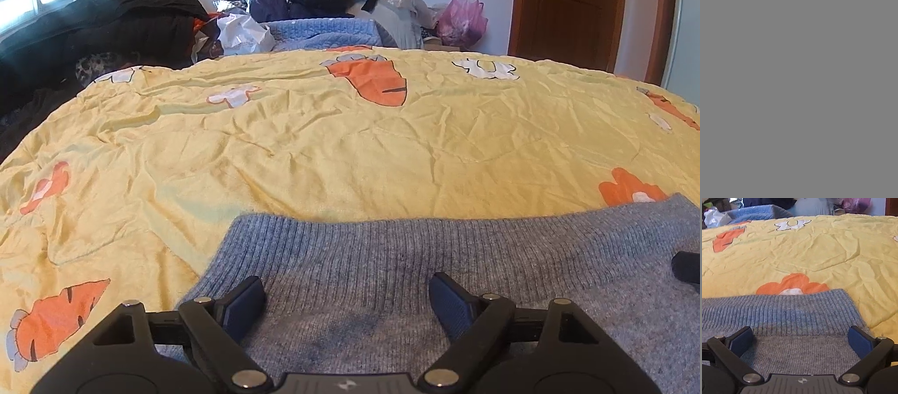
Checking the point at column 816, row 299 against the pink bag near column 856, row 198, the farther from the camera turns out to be the pink bag near column 856, row 198.
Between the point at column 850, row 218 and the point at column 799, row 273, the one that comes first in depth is the point at column 799, row 273.
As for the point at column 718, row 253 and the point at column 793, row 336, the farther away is the point at column 718, row 253.
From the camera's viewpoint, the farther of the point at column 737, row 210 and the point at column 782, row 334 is the point at column 737, row 210.
